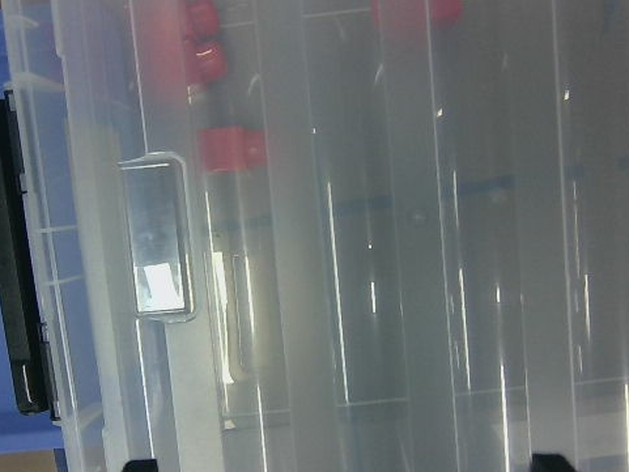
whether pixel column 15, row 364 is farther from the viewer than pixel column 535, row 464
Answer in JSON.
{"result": true}
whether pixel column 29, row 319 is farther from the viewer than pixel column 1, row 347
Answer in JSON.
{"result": false}
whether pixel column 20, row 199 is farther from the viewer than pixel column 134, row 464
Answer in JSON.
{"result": true}
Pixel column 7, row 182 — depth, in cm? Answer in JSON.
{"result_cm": 32.2}
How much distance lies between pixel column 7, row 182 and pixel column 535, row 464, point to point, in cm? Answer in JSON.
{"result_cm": 29.1}
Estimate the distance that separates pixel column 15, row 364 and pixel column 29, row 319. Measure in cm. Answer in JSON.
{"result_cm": 2.8}
